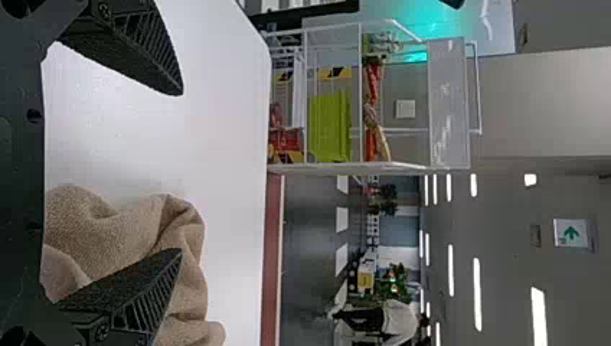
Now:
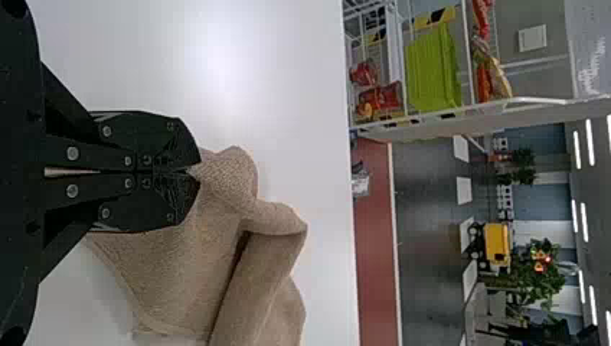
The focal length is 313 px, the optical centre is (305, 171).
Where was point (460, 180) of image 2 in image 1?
[339, 210]
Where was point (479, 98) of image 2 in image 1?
[366, 157]
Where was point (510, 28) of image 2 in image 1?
[391, 97]
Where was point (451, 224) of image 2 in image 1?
[330, 248]
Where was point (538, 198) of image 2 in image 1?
[396, 227]
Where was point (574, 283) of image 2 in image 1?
[417, 300]
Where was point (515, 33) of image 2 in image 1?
[394, 102]
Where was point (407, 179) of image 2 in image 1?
[295, 207]
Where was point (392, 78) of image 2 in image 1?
[294, 123]
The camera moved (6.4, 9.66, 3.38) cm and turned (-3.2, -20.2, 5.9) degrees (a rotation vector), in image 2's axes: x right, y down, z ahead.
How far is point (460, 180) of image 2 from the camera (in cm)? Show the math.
In image 1: (339, 210)
Lens distortion: small
With the camera's turn undone = (339, 210) rotated by (3.2, 20.2, -5.9) degrees = (463, 185)
Parallax in y = 185 − 180 = 5 px, too small to triangulate
Estimated depth ≈ 648.4 cm
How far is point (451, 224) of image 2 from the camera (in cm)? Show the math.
In image 1: (330, 248)
Lens distortion: small
With the camera's turn undone = (330, 248) rotated by (3.2, 20.2, -5.9) degrees = (456, 227)
Parallax in x = 456 − 451 = 5 px, too small to triangulate
Estimated depth ≈ 540.8 cm
